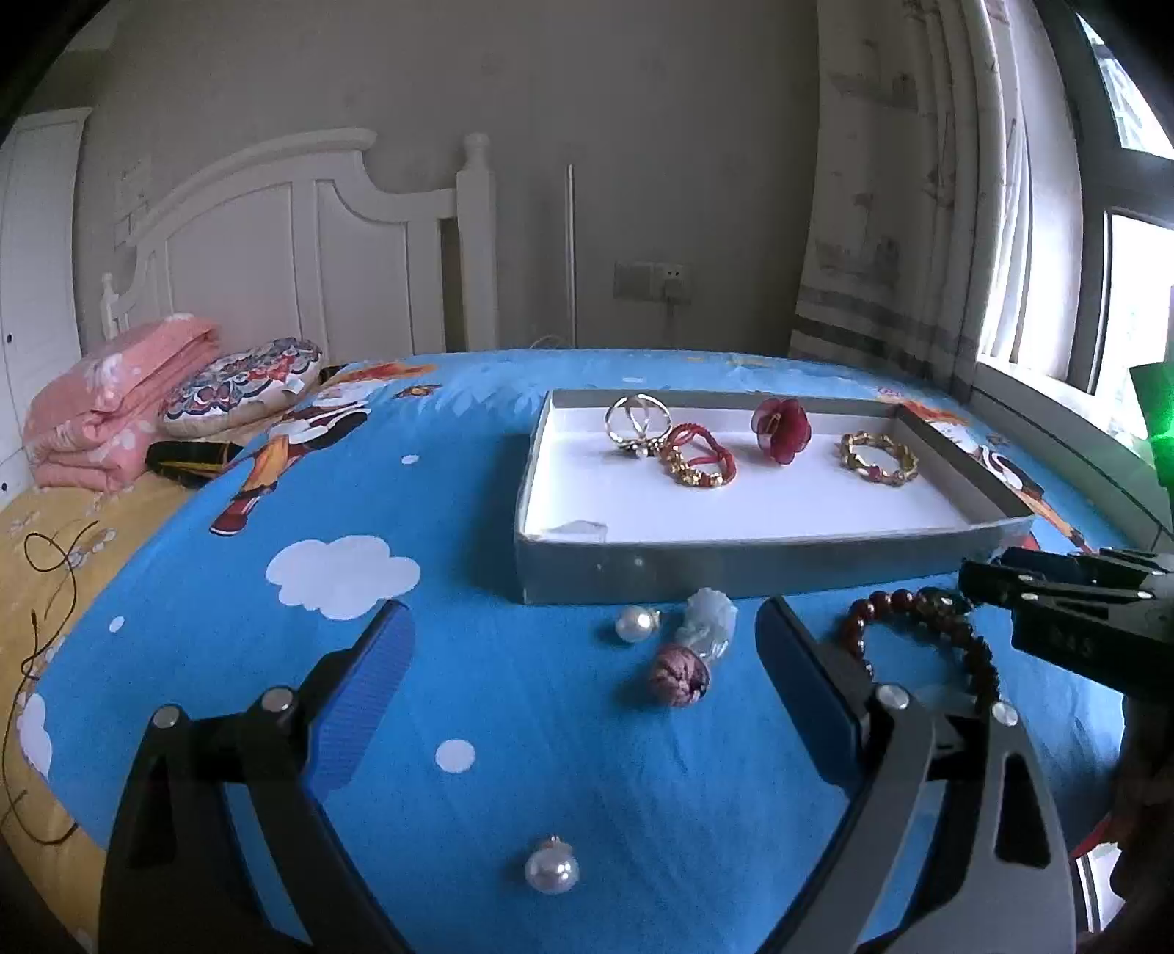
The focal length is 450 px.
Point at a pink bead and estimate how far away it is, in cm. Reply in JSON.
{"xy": [679, 676], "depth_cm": 13.3}
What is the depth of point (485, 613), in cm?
17.6
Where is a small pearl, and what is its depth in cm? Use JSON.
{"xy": [633, 624], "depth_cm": 15.9}
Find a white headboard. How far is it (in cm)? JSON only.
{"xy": [294, 243], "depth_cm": 82.3}
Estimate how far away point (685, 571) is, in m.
0.170
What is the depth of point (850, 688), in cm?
6.8
